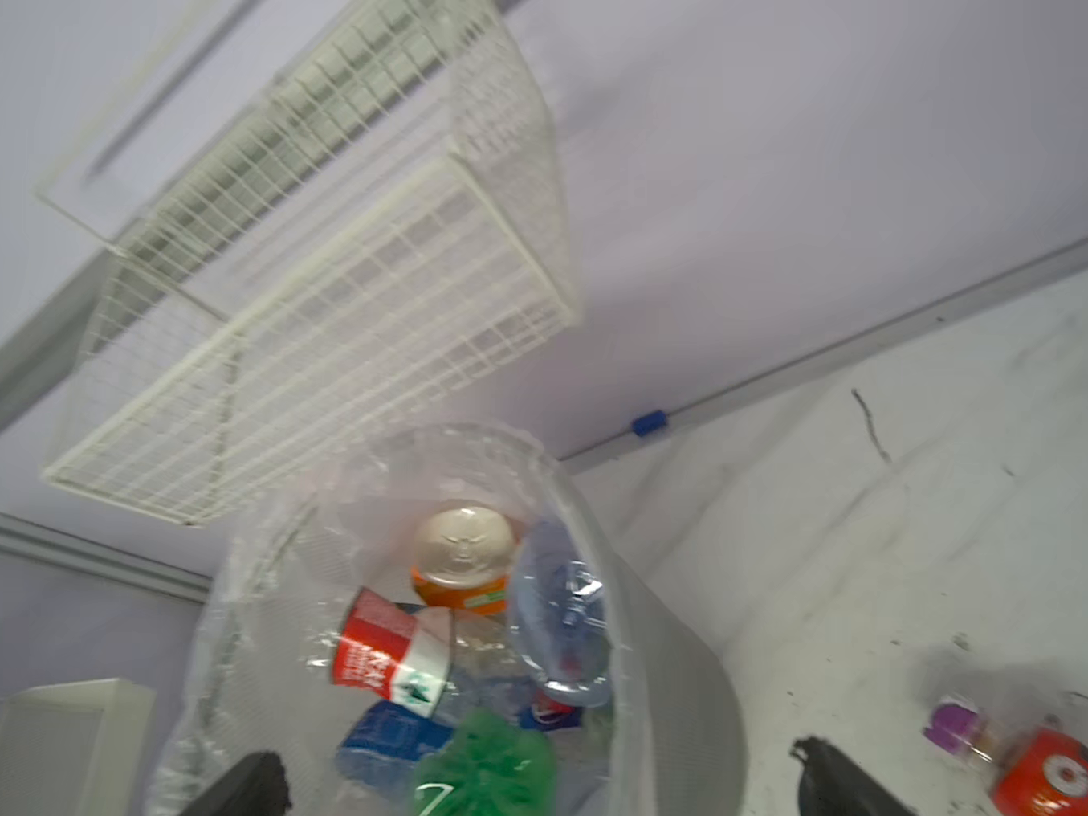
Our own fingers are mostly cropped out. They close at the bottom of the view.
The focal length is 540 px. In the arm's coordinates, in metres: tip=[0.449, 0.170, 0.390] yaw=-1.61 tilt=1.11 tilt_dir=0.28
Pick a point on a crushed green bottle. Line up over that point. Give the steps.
Crushed green bottle: pixel (486, 785)
Spot straight below the gripper: (828, 806)
Error right in the image ≈ -0.090 m
Error up in the image ≈ 0.006 m
Image right, in the arm's axes = (cos(yaw), sin(yaw)) = (cos(-1.61), sin(-1.61)) = (-0.039, -0.999)
Image up, in the arm's axes = (-sin(yaw), cos(yaw)) = (0.999, -0.039)
Move = error right * image right + error up * image up = -0.090 * (-0.039, -0.999) + 0.006 * (0.999, -0.039) = (0.010, 0.090) m
Goal = tip + move = (0.449, 0.170) + (0.010, 0.090) = (0.459, 0.260) m
Length of the move = sqrt(0.010^2 + 0.090^2) = 0.091 m
Lined up already (within 0.02 m)? 0.091 >= 0.02, so no
